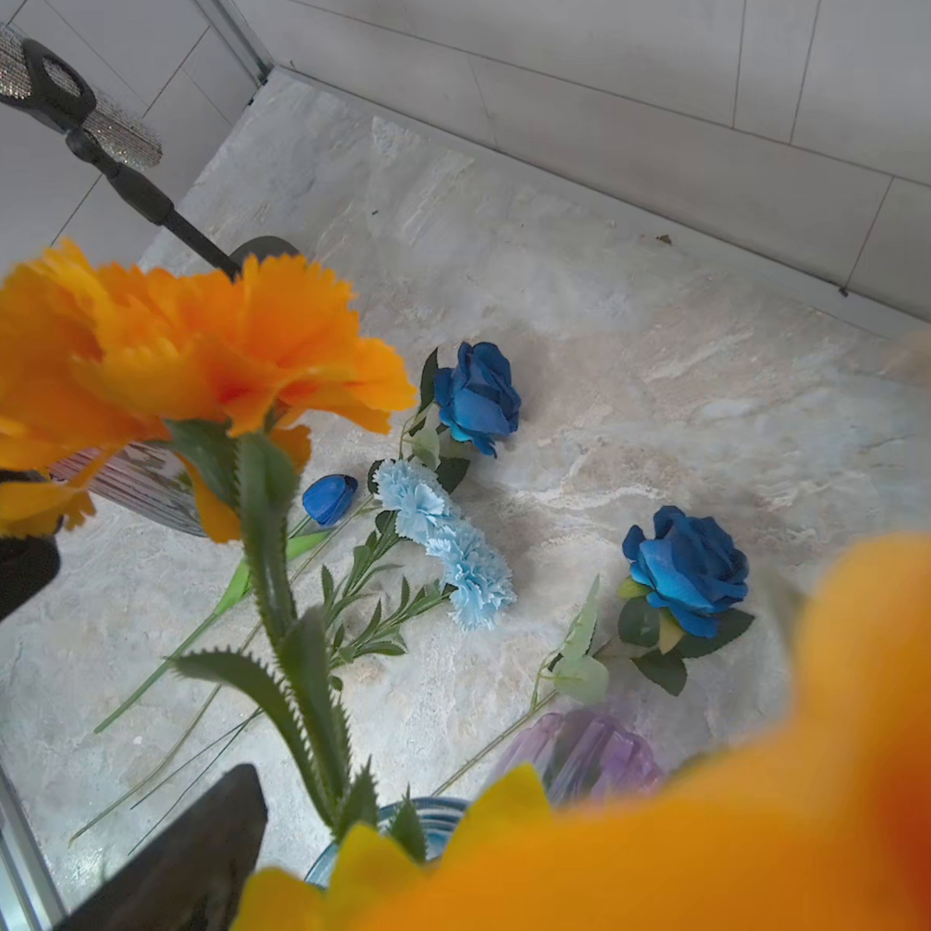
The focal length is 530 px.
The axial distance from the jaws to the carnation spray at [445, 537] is 246 millimeters.
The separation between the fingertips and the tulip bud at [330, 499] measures 367 millimeters.
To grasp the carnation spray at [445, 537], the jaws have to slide left.
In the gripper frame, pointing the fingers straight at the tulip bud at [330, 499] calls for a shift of 150 millimeters left and 115 millimeters down.
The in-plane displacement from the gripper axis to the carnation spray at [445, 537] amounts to 47 millimeters left and 106 millimeters down.
